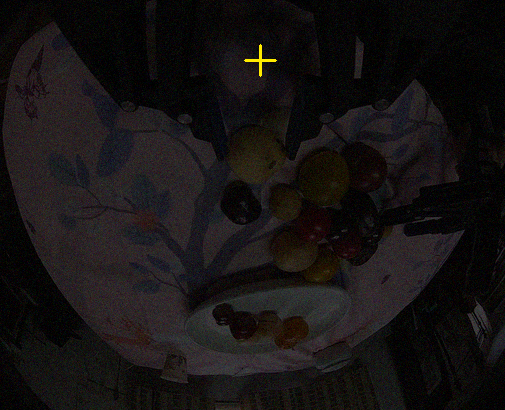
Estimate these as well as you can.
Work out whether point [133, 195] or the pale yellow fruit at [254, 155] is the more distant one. point [133, 195]
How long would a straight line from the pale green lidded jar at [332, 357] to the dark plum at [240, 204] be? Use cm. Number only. 64.3
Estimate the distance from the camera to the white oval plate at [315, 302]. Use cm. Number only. 26.5
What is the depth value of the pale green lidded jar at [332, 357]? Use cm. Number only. 44.6
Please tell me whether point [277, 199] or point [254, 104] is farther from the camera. point [277, 199]
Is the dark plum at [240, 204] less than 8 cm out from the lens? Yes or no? No.
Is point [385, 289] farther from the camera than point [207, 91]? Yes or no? Yes.
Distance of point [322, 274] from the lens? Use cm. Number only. 18.7
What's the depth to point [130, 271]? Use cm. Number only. 18.9
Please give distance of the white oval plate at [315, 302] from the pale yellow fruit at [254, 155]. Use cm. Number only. 25.7
